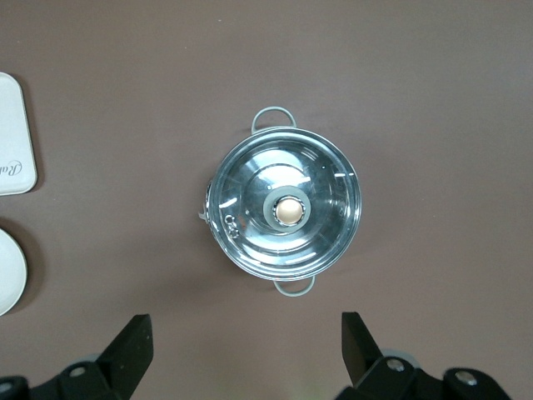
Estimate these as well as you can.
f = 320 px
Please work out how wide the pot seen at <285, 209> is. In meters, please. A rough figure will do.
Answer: Something like 0.25 meters.
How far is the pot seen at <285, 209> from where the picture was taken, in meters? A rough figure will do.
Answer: Its depth is about 0.45 meters.
